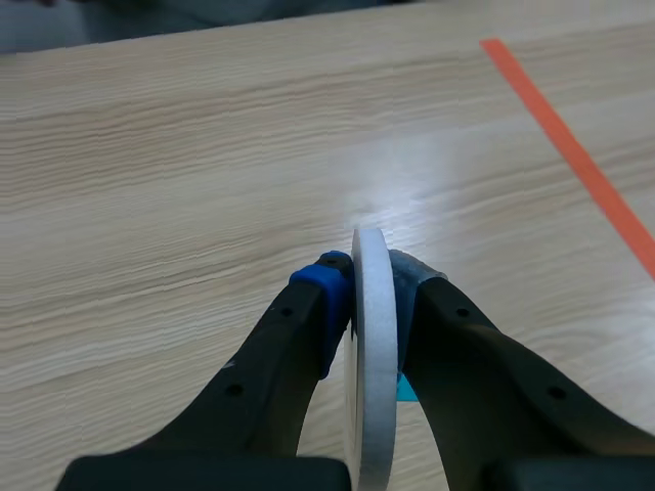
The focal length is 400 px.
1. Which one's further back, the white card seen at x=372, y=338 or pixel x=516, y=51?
Pixel x=516, y=51.
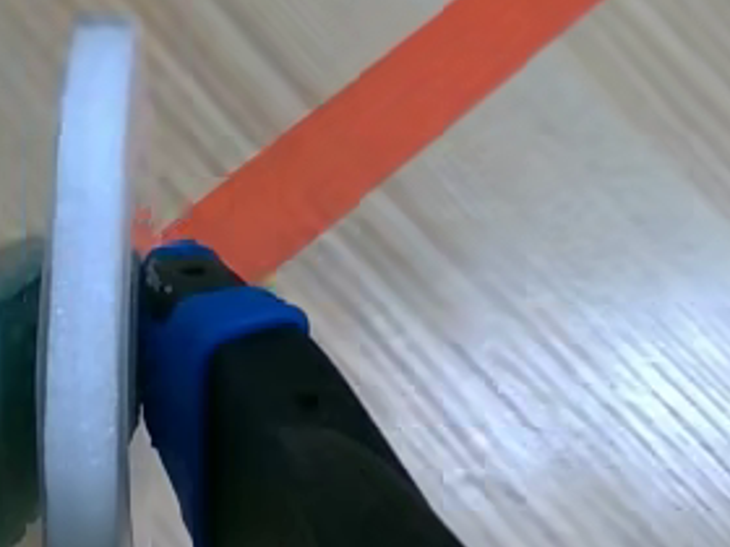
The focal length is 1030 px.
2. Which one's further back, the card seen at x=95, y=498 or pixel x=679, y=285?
Pixel x=679, y=285.
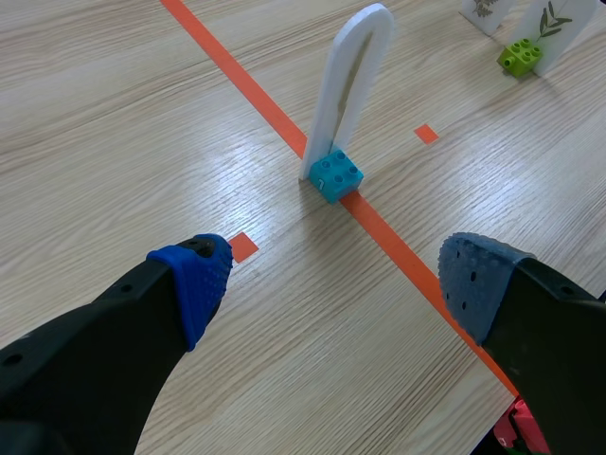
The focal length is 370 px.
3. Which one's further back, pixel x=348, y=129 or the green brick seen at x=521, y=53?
The green brick seen at x=521, y=53.
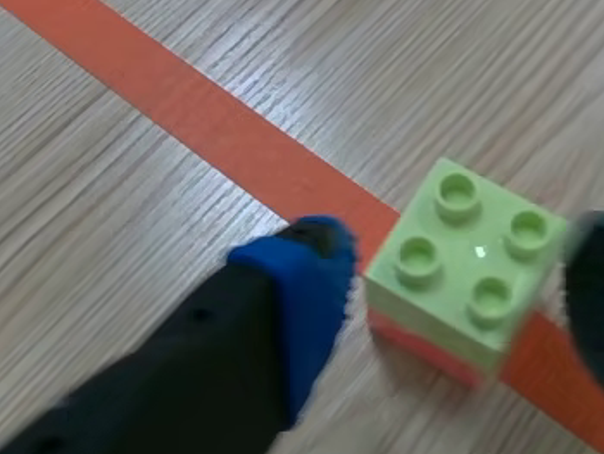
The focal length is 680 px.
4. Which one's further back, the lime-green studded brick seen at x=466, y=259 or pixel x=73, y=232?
Pixel x=73, y=232.
